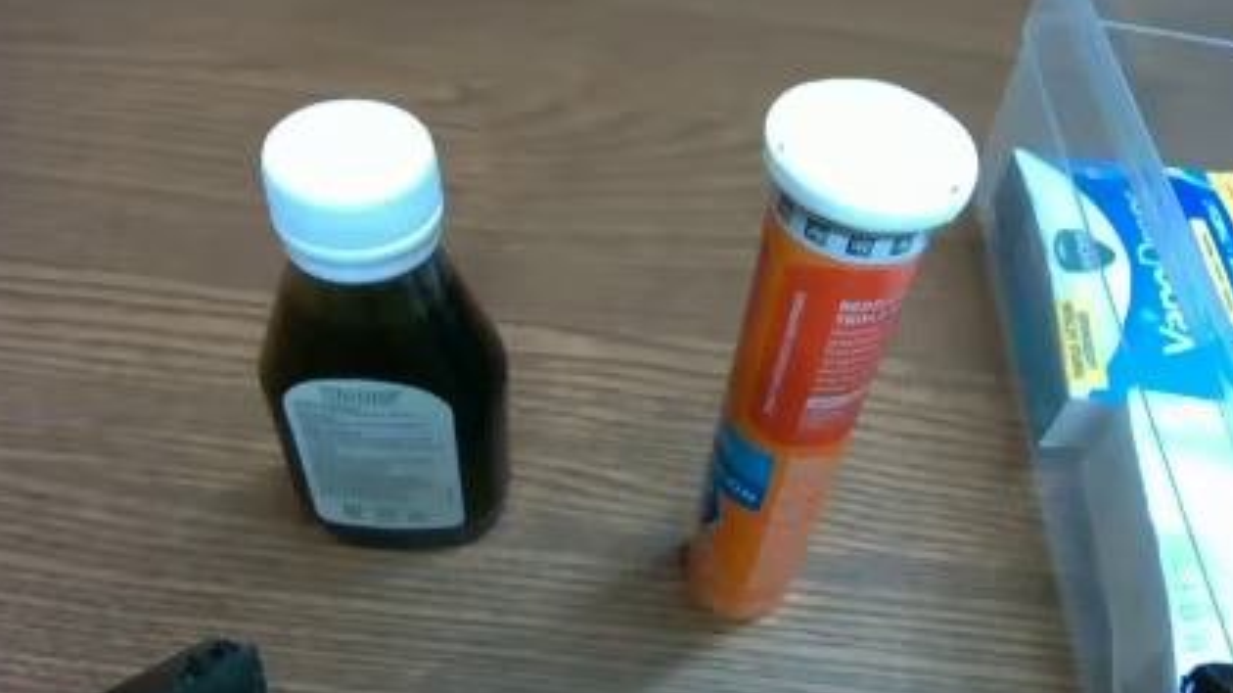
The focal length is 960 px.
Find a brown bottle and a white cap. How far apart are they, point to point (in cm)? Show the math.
Brown bottle: pixel (383, 353), depth ≈ 18.6 cm
White cap: pixel (350, 162), depth ≈ 16.5 cm
Difference across the image ≈ 3.3 cm
Depth difference = 18.6 − 16.5 = 2.1 cm
Straight-line distance = √(difference across the image² + depth difference²) = √(3.3² + 2.1²) = 3.9 cm
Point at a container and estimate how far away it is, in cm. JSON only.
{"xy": [873, 157], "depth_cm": 14.5}
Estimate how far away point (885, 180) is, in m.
0.14
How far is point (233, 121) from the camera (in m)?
0.34
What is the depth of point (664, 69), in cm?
39.9
